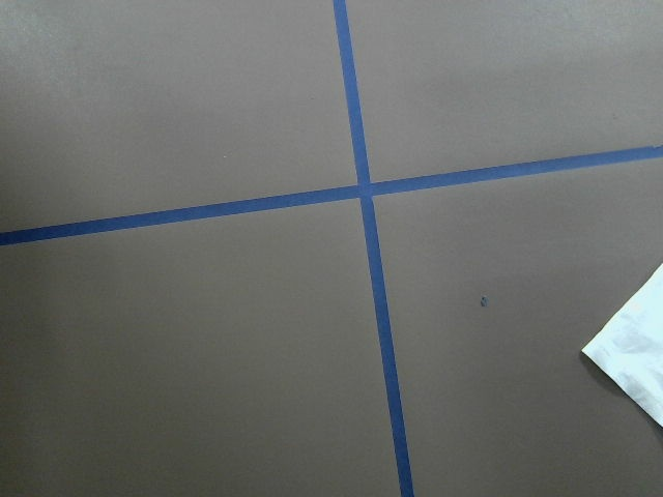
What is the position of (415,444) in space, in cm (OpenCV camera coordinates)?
(6.5, 15.0, 37.4)

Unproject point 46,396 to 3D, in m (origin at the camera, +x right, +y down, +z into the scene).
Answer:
(-0.222, 0.113, 0.373)

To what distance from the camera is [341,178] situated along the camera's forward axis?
0.379m

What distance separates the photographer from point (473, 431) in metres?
0.374

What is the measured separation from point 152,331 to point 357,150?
214 millimetres

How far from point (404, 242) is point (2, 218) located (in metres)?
0.316

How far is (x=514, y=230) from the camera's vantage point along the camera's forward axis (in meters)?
0.378

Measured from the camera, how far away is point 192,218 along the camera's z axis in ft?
1.240

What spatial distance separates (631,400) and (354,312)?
227mm

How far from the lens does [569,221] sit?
14.91 inches

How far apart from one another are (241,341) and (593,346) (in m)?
0.274

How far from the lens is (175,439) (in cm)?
37.3

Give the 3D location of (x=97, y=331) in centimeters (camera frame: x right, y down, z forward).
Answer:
(-18.2, 6.3, 37.5)

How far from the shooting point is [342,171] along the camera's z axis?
379 mm

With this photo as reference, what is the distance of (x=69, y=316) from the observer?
37.5 centimetres

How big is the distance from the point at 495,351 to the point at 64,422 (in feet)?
1.114

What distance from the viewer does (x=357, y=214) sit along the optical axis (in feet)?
1.242

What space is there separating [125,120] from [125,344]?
0.576 ft
